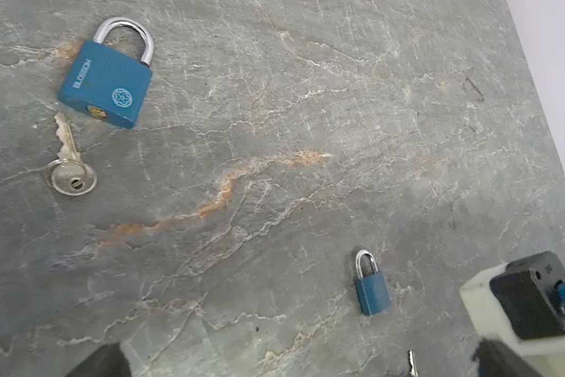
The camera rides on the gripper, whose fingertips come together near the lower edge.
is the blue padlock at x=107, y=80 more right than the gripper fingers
No.
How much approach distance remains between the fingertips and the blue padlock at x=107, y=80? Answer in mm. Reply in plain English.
For the fingertips to be even with the blue padlock at x=107, y=80, the arm must advance 129 millimetres.
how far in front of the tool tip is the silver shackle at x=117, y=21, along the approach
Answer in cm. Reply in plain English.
The remaining forward travel before the fingers are even with the silver shackle at x=117, y=21 is 16.3 centimetres.
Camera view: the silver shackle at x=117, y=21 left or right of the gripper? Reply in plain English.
Relative to the gripper, the silver shackle at x=117, y=21 is on the left.
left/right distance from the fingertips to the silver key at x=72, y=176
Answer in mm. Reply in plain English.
The lateral move that lines the hand up with the silver key at x=72, y=176 is 111 millimetres to the left.
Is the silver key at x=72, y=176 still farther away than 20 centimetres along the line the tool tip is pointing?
No.
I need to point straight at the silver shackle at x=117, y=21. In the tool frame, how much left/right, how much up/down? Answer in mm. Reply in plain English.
To line the gripper up with the silver shackle at x=117, y=21 in its own frame, it should move 102 millimetres to the left and 65 millimetres up.
